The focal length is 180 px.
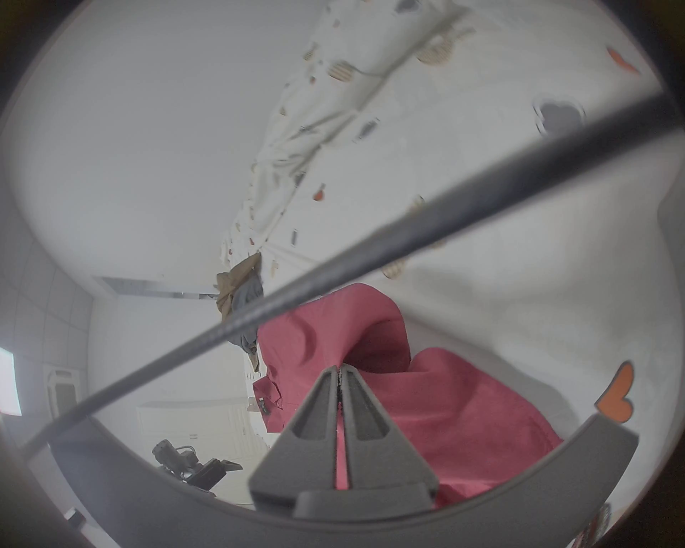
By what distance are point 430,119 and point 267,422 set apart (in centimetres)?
73.6

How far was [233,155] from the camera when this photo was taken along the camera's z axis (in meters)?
0.742

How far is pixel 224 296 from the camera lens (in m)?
0.684

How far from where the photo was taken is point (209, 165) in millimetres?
744

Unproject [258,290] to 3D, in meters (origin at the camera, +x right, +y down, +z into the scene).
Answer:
(-0.318, 0.059, 0.660)

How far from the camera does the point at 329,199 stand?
294 mm

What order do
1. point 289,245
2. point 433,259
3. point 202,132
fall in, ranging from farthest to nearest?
point 202,132 > point 289,245 > point 433,259

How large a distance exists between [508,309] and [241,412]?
3044mm

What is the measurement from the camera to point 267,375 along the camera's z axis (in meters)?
0.485

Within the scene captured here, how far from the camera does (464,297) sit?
0.413 ft

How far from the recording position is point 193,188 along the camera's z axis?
2.736 feet

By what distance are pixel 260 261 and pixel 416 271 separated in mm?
702

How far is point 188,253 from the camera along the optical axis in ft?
4.450

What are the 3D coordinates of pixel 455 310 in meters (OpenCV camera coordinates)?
(0.090, 0.028, 0.131)

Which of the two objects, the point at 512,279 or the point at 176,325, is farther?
the point at 176,325

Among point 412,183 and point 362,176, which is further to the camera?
point 362,176

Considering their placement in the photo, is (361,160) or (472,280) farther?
(361,160)

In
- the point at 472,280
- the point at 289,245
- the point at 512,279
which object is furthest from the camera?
the point at 289,245

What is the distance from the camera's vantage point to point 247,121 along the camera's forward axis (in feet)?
2.006

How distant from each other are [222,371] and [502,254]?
3.182 meters

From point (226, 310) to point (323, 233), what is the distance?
613 millimetres

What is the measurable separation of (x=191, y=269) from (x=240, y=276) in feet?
4.836

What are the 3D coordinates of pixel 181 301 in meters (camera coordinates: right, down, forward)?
(-2.830, 0.467, 2.588)
